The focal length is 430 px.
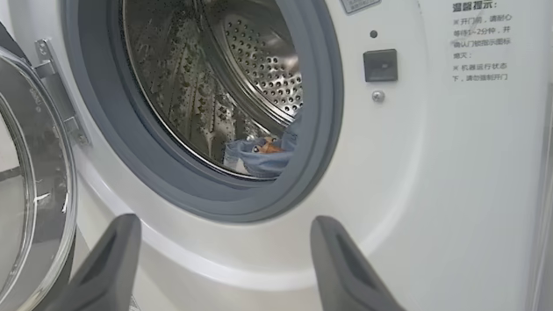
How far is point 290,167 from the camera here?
15.89 inches

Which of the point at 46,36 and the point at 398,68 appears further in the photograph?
the point at 46,36

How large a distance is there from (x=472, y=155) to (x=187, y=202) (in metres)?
0.320

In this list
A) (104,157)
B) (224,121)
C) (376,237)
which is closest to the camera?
(376,237)

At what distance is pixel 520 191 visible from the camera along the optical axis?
0.975 ft

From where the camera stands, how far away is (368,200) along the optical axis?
14.87 inches

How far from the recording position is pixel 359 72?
0.336 m

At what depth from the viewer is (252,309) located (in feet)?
1.672

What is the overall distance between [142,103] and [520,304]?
0.475 m

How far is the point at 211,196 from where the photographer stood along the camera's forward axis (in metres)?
0.502

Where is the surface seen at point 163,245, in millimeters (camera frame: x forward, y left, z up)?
(561, 154, -122)

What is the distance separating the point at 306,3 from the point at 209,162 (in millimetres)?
306

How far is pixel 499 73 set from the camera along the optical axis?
273 millimetres

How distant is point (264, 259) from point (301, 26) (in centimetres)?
26.2

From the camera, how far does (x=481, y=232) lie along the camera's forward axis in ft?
1.060

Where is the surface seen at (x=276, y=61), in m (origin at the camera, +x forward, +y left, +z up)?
(0.808, 0.005, 0.170)

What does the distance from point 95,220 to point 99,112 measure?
0.615ft

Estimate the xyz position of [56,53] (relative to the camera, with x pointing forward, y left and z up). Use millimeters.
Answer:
(503, 269, 126)

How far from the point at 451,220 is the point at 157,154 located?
363 mm

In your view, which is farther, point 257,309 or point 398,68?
point 257,309

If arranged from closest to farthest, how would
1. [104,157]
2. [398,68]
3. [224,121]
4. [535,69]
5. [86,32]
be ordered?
1. [535,69]
2. [398,68]
3. [86,32]
4. [104,157]
5. [224,121]

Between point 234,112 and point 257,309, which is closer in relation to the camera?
point 257,309

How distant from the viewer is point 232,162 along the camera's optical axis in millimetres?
634
